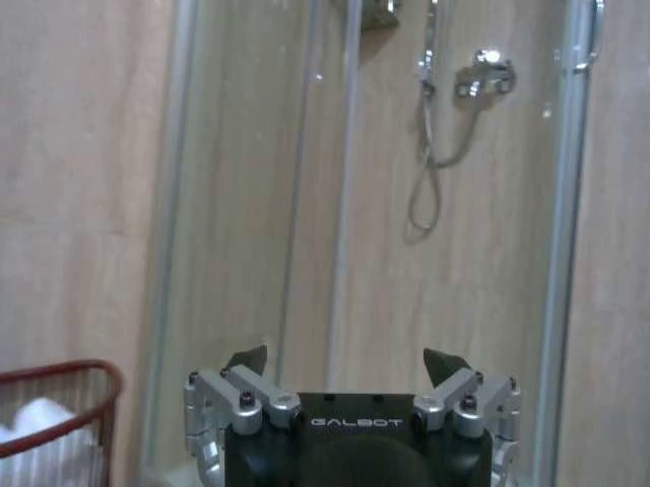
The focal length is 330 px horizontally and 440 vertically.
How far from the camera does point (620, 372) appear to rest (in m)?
1.01

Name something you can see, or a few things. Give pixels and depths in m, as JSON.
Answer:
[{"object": "shower hose", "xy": [427, 152], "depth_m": 1.345}]

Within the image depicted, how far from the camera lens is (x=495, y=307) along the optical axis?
1180 millimetres

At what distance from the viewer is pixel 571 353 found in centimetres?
106.3

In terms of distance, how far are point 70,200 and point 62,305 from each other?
0.16 metres

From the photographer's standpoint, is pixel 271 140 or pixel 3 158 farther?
pixel 271 140

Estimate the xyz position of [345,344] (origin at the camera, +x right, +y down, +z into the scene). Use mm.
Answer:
(67, 317, 1421)

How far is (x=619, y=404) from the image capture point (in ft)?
3.29

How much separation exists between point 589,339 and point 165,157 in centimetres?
130.5

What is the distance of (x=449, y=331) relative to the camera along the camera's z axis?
4.081 feet

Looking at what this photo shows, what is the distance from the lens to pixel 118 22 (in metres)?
0.70

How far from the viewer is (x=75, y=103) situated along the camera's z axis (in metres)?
0.65

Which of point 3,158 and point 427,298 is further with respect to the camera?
point 427,298

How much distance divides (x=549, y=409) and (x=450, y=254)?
1.928 ft

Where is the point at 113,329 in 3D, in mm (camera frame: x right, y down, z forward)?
(-481, 139, 728)

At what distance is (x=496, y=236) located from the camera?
3.942 ft

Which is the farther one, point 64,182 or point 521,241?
point 521,241

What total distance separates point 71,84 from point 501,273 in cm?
127.9
